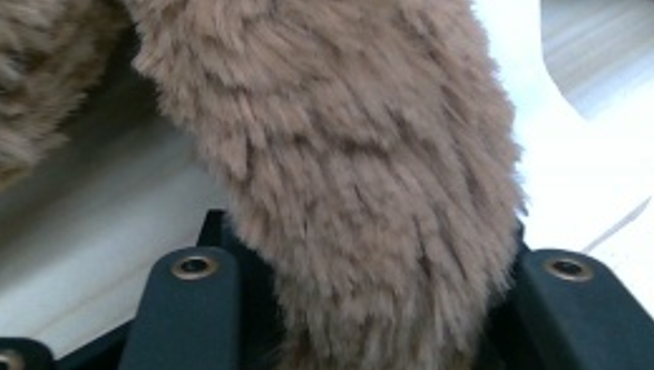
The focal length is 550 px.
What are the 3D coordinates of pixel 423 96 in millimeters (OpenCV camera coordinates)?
(13, -12, 73)

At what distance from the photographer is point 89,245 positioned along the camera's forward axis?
11.6cm

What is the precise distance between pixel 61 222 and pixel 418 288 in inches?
3.31

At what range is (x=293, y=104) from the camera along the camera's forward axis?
0.07 m

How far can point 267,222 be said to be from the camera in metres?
0.07

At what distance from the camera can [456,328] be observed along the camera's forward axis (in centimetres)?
7.4

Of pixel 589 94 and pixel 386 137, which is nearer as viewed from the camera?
pixel 386 137

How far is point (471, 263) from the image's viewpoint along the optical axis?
7.3cm

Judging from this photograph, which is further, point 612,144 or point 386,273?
point 612,144

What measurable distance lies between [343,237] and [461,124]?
2.2 centimetres

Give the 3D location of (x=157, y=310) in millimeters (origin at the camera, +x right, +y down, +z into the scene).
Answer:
(-19, 14, 62)

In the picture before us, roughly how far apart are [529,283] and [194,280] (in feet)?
0.14

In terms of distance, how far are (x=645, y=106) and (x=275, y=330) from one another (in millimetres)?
113

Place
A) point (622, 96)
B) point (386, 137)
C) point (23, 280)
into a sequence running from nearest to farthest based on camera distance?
1. point (386, 137)
2. point (23, 280)
3. point (622, 96)

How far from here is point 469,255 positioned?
0.07 meters

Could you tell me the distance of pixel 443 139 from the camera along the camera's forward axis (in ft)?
0.24

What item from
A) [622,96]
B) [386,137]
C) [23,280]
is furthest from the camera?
[622,96]

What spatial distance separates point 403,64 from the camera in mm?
73

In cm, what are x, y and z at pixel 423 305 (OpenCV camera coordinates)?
(1.3, 1.6, 7.3)

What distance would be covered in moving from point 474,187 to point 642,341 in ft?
0.09

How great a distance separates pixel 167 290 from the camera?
2.58 inches

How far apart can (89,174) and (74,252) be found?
0.059ft

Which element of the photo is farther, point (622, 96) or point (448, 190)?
point (622, 96)
